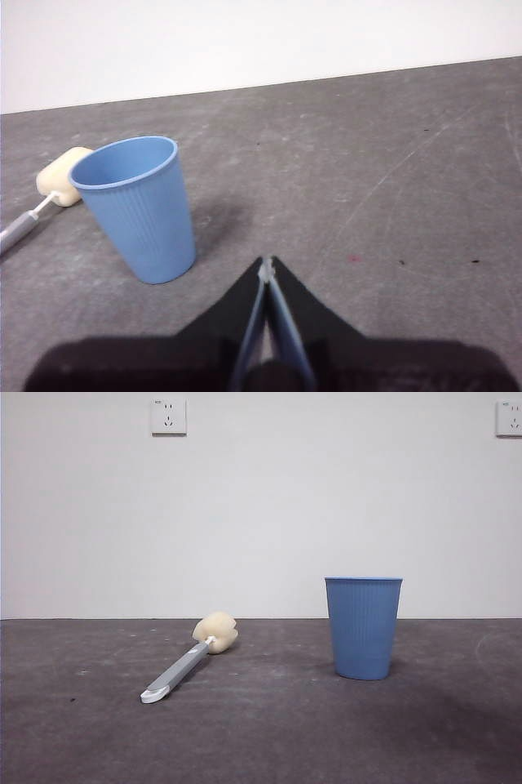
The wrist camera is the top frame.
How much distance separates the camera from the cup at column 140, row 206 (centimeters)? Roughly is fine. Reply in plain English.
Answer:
Measured from the camera, the cup at column 140, row 206 is 26 cm away.
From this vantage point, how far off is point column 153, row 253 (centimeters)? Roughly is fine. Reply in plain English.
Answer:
The camera is separated from point column 153, row 253 by 29 cm.
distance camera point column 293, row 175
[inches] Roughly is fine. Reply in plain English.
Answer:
Point column 293, row 175 is at a depth of 17 in.
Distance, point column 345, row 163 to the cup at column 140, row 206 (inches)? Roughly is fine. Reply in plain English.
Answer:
The direct distance between point column 345, row 163 and the cup at column 140, row 206 works out to 10 in.
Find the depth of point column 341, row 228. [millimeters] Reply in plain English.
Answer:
Point column 341, row 228 lies at roughly 335 mm from the camera.
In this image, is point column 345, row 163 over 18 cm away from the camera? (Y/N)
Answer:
Y.
